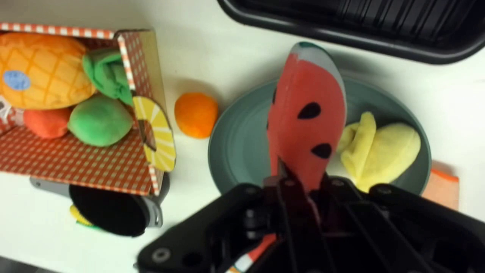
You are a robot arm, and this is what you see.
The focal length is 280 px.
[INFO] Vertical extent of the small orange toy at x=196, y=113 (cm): 4.7
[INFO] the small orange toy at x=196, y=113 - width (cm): 4.8
